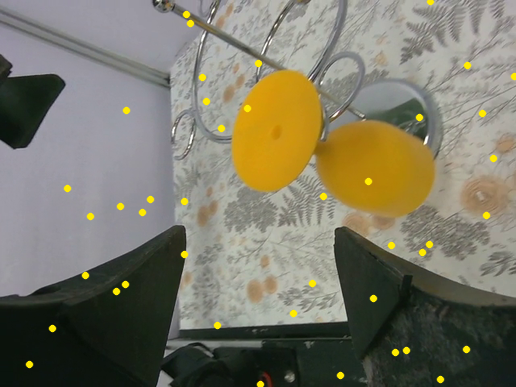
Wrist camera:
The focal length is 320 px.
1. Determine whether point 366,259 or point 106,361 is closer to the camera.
point 106,361
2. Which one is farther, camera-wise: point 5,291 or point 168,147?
point 168,147
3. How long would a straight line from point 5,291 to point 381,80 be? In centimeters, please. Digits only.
72.2
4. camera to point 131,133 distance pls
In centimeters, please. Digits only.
84.1
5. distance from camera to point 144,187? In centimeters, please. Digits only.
81.9
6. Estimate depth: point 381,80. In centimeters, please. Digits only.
40.4
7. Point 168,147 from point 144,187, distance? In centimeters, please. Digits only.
15.0
